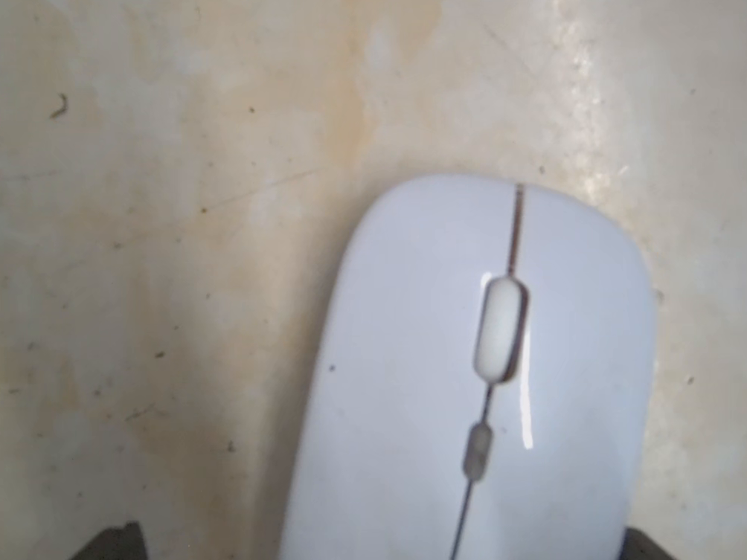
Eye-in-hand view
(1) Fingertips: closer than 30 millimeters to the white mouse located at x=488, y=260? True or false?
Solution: false
